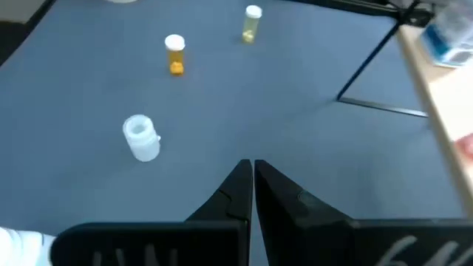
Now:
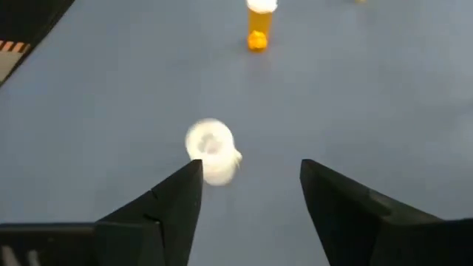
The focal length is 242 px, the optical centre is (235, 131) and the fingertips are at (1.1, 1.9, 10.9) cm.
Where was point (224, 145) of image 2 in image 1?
[147, 129]
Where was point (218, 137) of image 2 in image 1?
[143, 123]
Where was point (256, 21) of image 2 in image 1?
[173, 56]
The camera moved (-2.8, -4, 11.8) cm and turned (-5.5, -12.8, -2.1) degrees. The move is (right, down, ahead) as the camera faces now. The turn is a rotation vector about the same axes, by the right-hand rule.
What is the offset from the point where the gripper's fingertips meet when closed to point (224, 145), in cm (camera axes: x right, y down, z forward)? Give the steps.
In image 1: (147, 129)
Lens distortion: small
Corrected for the turn = (147, 129) rotated by (5.5, 12.8, 2.1) degrees = (205, 104)
Disparity in y = 104 − 145 = -41 px
Pixels from centre = 104 − 131 = -27 px
Depth = (focal length × move down − pixels from centre × move ahead) / disparity = (242 × (-4) − (-27) × 11.8) / (-41) = (-968 − (-318.6)) / (-41) = -649.4 / (-41) = 15.8 cm
Right of the camera = (x − centre x) × depth / focal length = (224 − 235) × 15.8 / 242 = -0.7 cm
Down from the camera = (y − centre y) × depth / focal length = (145 − 131) × 15.8 / 242 = 0.9 cm
Offset = (right, down, depth) − fingertips = (-0.7, 0.9, 15.8) − (1.1, 1.9, 10.9) = (-1.8, -1.0, 4.9) cm
Would closing now pinch that exact spot? no
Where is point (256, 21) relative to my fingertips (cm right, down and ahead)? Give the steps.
In image 1: (173, 56)
Lens distortion: small
Corrected for the turn = (173, 56) rotated by (5.5, 12.8, 2.1) degrees = (230, 31)
Disparity in x = 230 − 256 = -26 px
Pixels from centre = 230 − 235 = -5 px
Depth = (focal length × move right − pixels from centre × move ahead) / disparity = (242 × (-2.8) − (-5) × 11.8) / (-26) = (-677.6 − (-59)) / (-26) = -618.6 / (-26) = 23.8 cm
Right of the camera = (x − centre x) × depth / focal length = (256 − 235) × 23.8 / 242 = 2.1 cm
Down from the camera = (y − centre y) × depth / focal length = (21 − 131) × 23.8 / 242 = -10.8 cm
Offset = (right, down, depth) − fingertips = (2.1, -10.8, 23.8) − (1.1, 1.9, 10.9) = (1.0, -12.7, 12.9) cm
Would closing now pinch that exact spot? no
